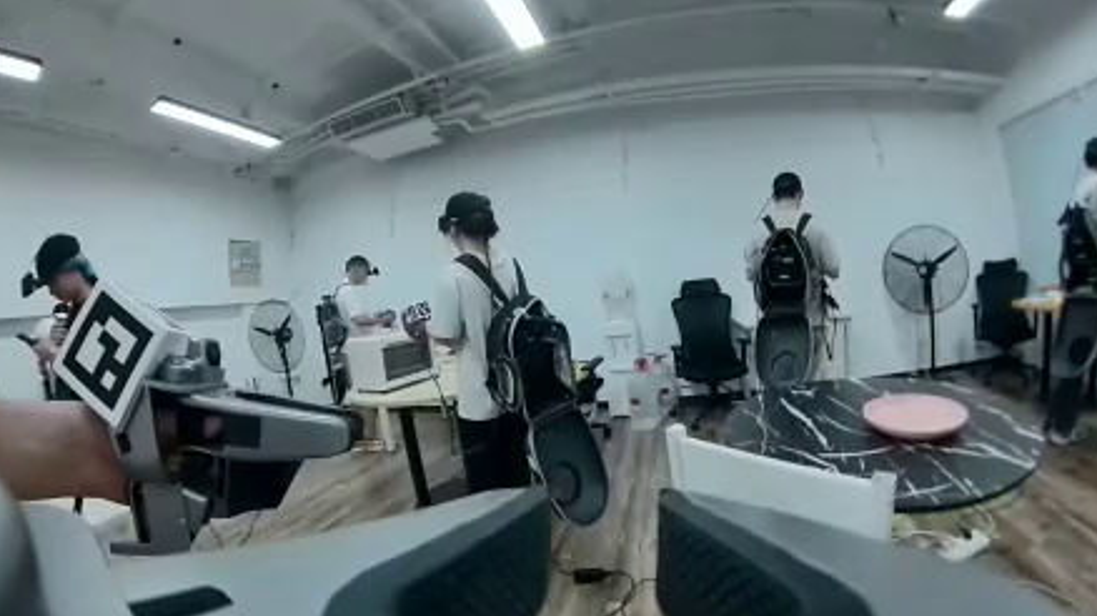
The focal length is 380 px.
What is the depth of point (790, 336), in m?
1.847
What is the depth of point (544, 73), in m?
3.208
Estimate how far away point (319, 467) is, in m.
2.536
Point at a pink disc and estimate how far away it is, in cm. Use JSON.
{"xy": [917, 419], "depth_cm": 70.8}
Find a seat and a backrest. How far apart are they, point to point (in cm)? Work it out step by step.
Seat: at (710, 356), depth ≈ 306.9 cm
Backrest: at (845, 502), depth ≈ 38.3 cm
Gap across the image ≈ 66.2 cm
Depth gap = 306.9 − 38.3 = 268.6 cm
Straight-line distance = √(gap across the image² + depth gap²) = √(66.2² + 268.6²) = 276.6 cm
